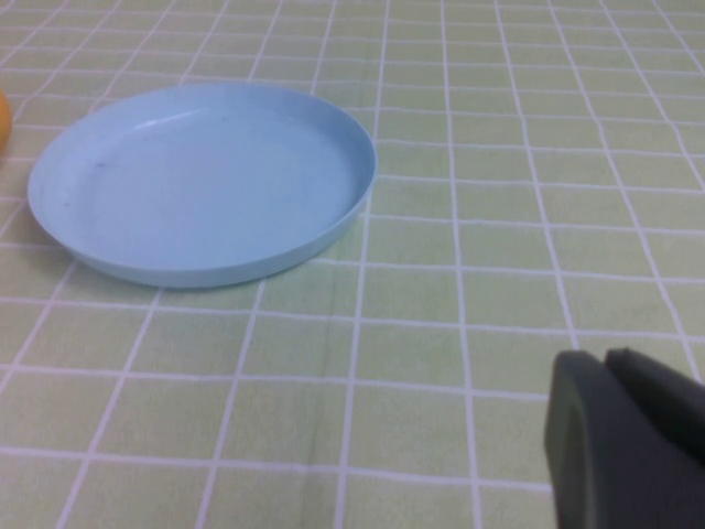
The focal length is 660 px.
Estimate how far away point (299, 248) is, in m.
0.317
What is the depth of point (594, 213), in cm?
36.7
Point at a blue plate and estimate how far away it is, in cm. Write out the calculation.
Position in the image: (332, 211)
Edges: (29, 203), (374, 169)
Size in pixels = √((374 − 29)² + (203 − 169)²) = 347 px
Physical size ≈ 17.8 cm
Distance from the camera = focal length × physical size / size in pixels = 660 × 17.8 / 347 = 33.9 cm
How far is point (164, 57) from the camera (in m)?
0.494
